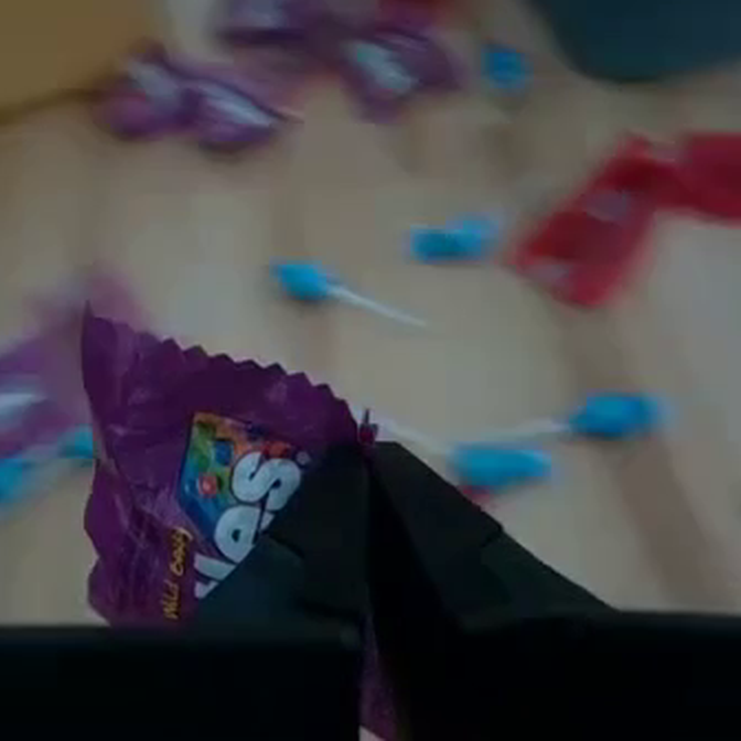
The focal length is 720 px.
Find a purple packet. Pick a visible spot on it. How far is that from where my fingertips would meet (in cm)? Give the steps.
Where the fingertips would meet: pixel (347, 472), depth ≈ 10.9 cm
Purple packet: pixel (148, 102), depth ≈ 47.9 cm
Ahead = object depth − fingertip depth = 47.9 − 10.9 = 37.0 cm
Right of the fingertips ≈ -9.6 cm
Down from the fingertips ≈ -18.4 cm
Total distance = √(ahead² + right² + down²) = √(37.0² + (-9.6)² + (-18.4)²) = 42.4 cm
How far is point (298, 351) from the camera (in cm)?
37.7
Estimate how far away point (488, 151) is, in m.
0.421
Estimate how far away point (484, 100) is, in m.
0.441
